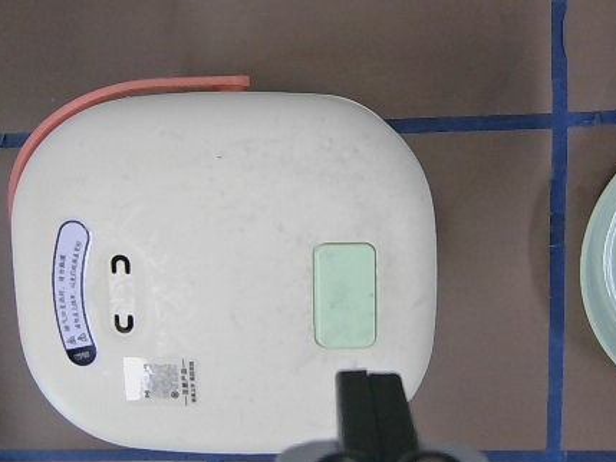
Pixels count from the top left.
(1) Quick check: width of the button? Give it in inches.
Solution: Maybe 1.0 in.
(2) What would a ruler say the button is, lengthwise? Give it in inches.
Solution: Estimated 1.7 in.
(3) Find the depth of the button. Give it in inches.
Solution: The camera is 10.6 in from the button.
